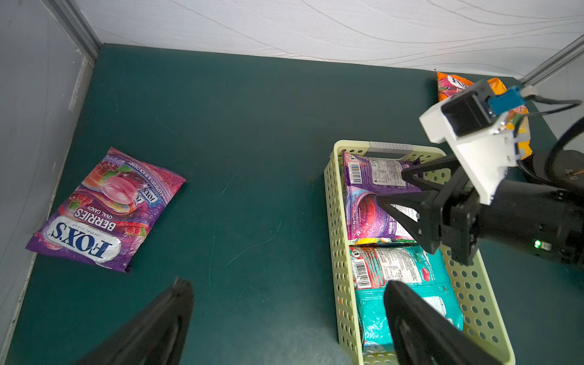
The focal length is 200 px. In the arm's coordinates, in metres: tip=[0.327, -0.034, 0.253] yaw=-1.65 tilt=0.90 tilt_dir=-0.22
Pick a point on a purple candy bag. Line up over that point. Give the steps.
Purple candy bag: at (98, 228)
Spot straight below the gripper: (261, 280)
Gap right in the image ≈ -0.225 m
Gap up in the image ≈ 0.061 m
Image right, in the arm's axes = (cos(yaw), sin(yaw)) = (cos(-1.65), sin(-1.65)) = (-0.079, -0.997)
Image up, in the arm's axes = (-sin(yaw), cos(yaw)) = (0.997, -0.079)
Move = gap right · image right + gap up · image up = -0.225 · (-0.079, -0.997) + 0.061 · (0.997, -0.079) = (0.079, 0.220) m
New position = tip + move = (0.327, -0.034) + (0.079, 0.220) = (0.406, 0.186) m
Length of the move = √(0.079² + 0.220²) = 0.234 m
Lined up before the move (within 0.02 m)? 0.234 ≥ 0.02, so no
